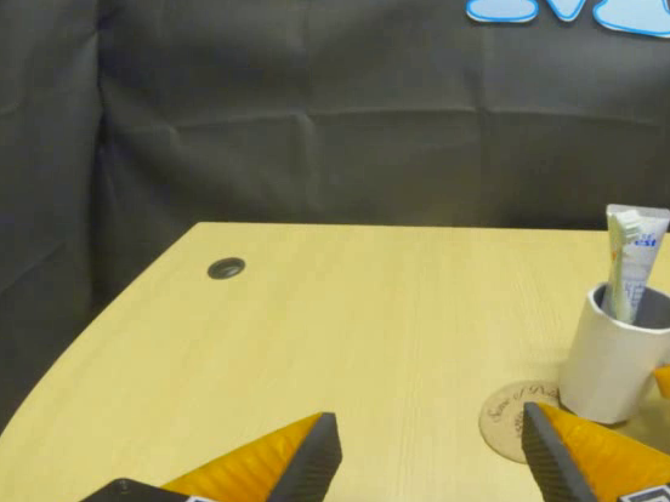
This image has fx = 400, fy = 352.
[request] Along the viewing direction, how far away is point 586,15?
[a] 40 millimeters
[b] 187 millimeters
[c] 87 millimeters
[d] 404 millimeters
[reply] [d] 404 millimeters
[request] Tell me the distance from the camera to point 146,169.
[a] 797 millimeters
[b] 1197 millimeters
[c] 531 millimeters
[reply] [a] 797 millimeters
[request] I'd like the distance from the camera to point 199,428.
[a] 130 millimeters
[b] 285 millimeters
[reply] [b] 285 millimeters
